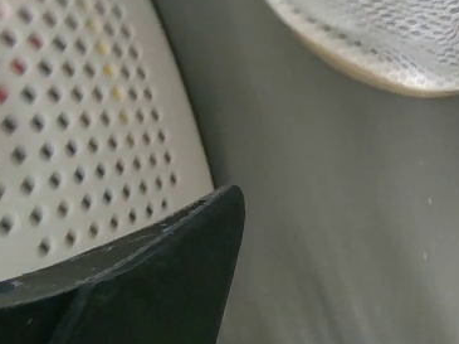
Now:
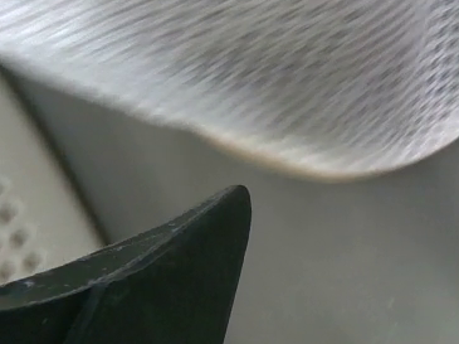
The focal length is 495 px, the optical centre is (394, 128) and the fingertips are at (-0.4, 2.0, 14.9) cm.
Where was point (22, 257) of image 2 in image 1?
[142, 88]
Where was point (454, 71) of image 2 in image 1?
out of view
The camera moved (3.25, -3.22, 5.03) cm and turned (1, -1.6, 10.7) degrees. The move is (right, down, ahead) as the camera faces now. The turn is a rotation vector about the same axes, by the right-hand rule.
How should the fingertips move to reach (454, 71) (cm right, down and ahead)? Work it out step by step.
Match in image 1: out of view, so can't triangulate
Depth ≈ 14.8 cm
Right of the camera = (x − centre x) × depth ÷ focal length = (454 − 394) × 14.8 ÷ 495 = 1.8 cm
Down from the camera = (y − centre y) × depth ÷ focal length = (71 − 128) × 14.8 ÷ 495 = -1.7 cm
From the fingertips = (right, down, depth) − fingertips = (1.8, -1.7, 14.8) − (-0.4, 2.0, 14.9) = (2.2, -3.7, -0.1) cm
Between the fingers? no
